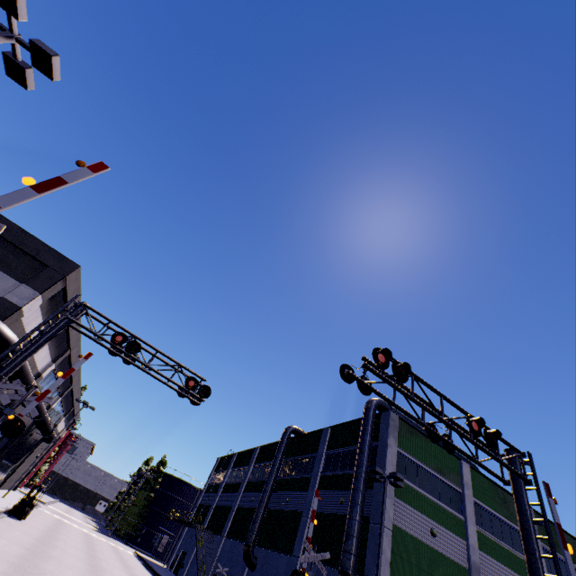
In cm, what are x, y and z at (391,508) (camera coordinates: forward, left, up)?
(1853, -669, -1422)

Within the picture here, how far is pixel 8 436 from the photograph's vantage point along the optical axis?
1198cm

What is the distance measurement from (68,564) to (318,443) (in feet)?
64.9

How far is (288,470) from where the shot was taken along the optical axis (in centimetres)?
3047

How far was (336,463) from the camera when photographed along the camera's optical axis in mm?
24891

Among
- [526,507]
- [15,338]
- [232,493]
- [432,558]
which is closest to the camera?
[526,507]

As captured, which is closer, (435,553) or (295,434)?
(435,553)

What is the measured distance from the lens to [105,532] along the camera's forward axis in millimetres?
52688

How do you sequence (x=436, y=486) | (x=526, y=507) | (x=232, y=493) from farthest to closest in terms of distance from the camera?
(x=232, y=493), (x=436, y=486), (x=526, y=507)

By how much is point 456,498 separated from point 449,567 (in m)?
4.67

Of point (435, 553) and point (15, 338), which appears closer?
point (15, 338)

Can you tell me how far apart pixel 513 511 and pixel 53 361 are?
3971 centimetres

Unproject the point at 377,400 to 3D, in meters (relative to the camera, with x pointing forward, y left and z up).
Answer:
(23.89, -7.43, -9.37)

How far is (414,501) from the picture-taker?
784 inches

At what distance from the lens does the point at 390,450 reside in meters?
20.8

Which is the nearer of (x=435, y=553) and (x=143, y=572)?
(x=435, y=553)

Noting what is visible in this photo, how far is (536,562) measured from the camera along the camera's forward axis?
8.75 meters

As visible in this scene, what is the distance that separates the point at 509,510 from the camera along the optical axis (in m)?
24.2

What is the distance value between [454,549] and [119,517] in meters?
61.1

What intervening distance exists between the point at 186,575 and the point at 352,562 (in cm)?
3080

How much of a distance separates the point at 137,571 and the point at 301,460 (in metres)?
18.6

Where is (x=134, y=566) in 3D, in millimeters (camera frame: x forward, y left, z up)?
(29719, 15835, -28744)

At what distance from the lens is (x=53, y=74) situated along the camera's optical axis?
311 inches
